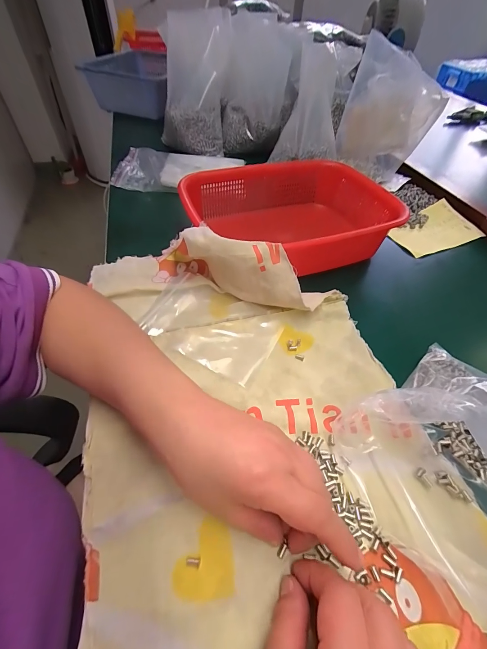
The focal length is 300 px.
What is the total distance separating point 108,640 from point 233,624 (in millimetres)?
73

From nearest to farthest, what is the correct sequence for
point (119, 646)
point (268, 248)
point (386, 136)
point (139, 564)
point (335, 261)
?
point (119, 646)
point (139, 564)
point (268, 248)
point (335, 261)
point (386, 136)

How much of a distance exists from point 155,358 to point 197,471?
3.64 inches

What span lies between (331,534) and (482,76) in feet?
9.616

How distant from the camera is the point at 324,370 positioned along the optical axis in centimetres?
31.0

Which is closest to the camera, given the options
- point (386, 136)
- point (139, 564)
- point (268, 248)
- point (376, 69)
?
point (139, 564)

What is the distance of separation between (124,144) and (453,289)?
983 millimetres

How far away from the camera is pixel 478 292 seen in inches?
21.35

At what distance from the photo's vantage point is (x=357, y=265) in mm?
437

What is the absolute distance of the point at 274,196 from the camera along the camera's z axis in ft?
1.669

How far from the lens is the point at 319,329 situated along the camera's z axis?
1.137 ft

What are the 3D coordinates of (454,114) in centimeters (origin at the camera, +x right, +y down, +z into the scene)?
(63.5, -63.3, 89.1)

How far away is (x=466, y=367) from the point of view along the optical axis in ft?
1.001

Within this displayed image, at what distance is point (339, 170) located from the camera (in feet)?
1.593

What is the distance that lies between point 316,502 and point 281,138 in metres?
0.586

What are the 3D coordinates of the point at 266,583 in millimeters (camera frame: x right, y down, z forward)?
(15, 173, 197)

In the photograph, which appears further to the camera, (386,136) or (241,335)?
(386,136)

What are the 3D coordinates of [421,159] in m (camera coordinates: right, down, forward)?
(0.603, -0.558, 1.004)

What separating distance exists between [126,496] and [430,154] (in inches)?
49.17

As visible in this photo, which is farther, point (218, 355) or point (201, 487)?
point (218, 355)

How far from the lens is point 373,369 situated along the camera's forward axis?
311 mm

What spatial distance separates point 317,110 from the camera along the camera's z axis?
49.4cm

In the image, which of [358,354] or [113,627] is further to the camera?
[358,354]
